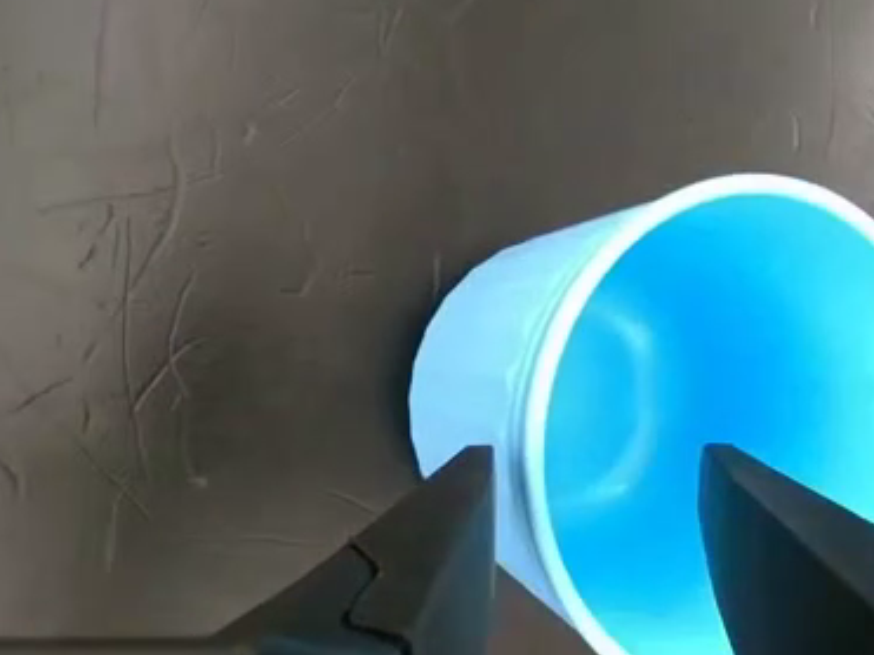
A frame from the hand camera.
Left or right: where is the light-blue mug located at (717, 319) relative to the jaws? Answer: Right
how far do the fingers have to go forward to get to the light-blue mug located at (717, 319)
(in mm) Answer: Roughly 76 millimeters
